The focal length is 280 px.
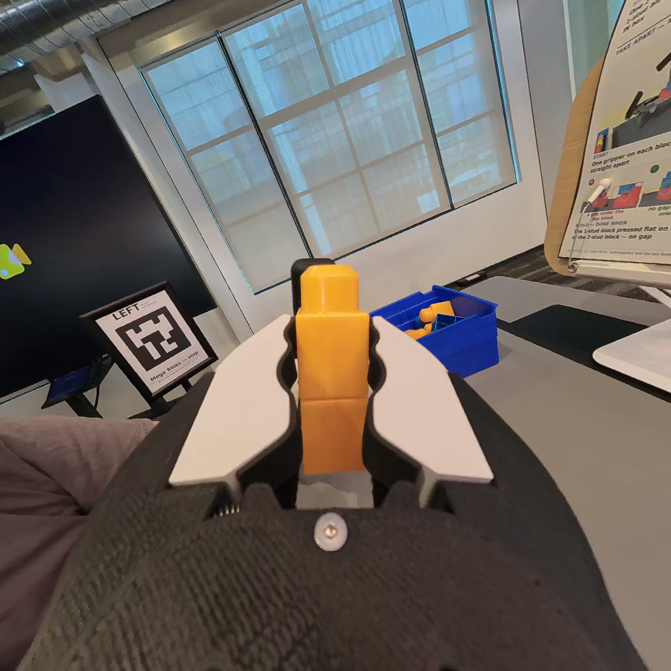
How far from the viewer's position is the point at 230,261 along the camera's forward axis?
2772mm

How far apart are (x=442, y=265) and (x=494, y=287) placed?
97.72 inches

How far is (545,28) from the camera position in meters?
2.29

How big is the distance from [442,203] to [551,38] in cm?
137.6

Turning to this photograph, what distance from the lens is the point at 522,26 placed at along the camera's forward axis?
2433 mm

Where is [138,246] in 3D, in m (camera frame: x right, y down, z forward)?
(-0.922, -0.417, 1.320)

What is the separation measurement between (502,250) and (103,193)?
3.37 metres

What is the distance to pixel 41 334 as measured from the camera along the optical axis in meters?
1.38

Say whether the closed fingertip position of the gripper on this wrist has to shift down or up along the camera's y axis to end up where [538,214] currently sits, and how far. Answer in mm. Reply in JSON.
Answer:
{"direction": "up", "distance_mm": 1269}

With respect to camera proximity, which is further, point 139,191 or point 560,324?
point 139,191

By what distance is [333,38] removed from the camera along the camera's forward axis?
2.42 m

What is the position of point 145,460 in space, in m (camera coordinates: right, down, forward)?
(-0.045, 0.029, 0.066)

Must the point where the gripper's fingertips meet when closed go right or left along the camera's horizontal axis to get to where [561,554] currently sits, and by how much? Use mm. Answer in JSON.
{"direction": "right", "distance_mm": 42}

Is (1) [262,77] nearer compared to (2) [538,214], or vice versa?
(1) [262,77]

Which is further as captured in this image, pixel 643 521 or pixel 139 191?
pixel 139 191

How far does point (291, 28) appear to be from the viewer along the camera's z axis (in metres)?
2.38

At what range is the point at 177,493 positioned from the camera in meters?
0.06

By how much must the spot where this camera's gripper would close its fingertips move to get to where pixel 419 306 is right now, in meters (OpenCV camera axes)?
(0.183, -0.057, 0.464)

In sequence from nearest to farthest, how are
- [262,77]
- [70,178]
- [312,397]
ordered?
1. [312,397]
2. [70,178]
3. [262,77]

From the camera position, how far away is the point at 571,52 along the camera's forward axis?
220.5cm

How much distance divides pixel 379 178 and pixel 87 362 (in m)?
2.75

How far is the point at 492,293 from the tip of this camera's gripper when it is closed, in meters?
0.69

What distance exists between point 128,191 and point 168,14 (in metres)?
2.09

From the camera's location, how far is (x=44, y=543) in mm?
287

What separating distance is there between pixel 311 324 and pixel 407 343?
0.04 metres

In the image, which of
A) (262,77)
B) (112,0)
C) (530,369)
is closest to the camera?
(530,369)

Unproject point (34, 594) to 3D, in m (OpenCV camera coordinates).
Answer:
(-0.282, 0.243, 0.264)
